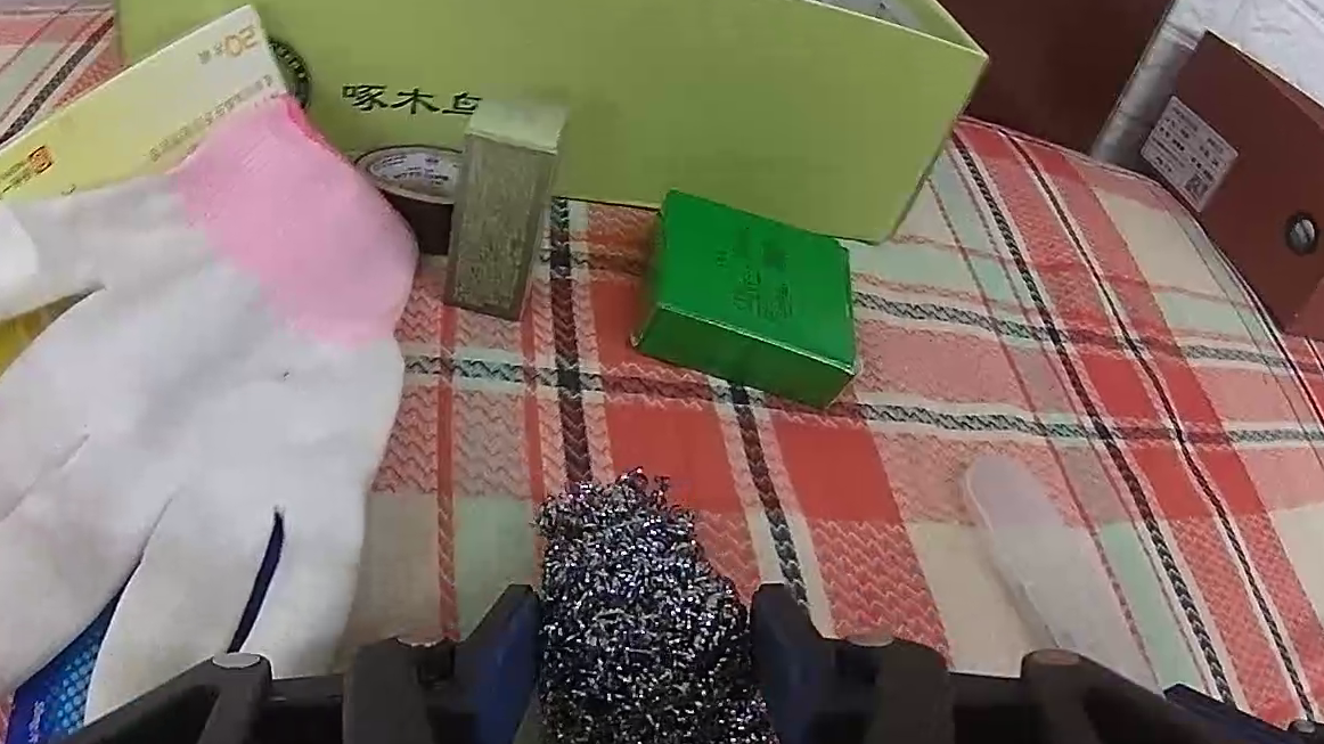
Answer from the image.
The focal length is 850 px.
Question: Scanning the photo bottom row first and moving up, which gets encountered later, the steel scrubber or the white glove?
(A) the white glove
(B) the steel scrubber
Answer: A

Question: Is there more horizontal room between the white glove and the left edge of the photo than between it and the right edge?
(A) yes
(B) no
Answer: B

Question: Scanning the image like a line of Arabic text, which would you come to first, the white glove or the steel scrubber?
(A) the steel scrubber
(B) the white glove
Answer: A

